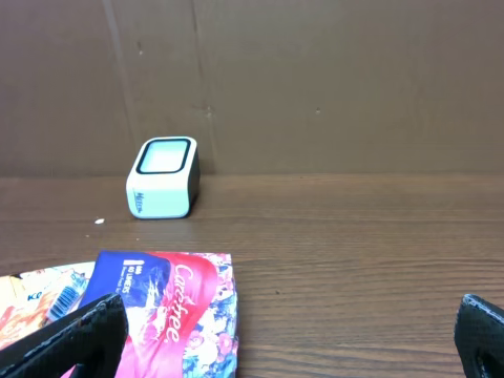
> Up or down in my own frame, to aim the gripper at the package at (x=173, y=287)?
Move the gripper down.
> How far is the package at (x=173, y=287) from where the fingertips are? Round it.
The package at (x=173, y=287) is 0.21 m away.
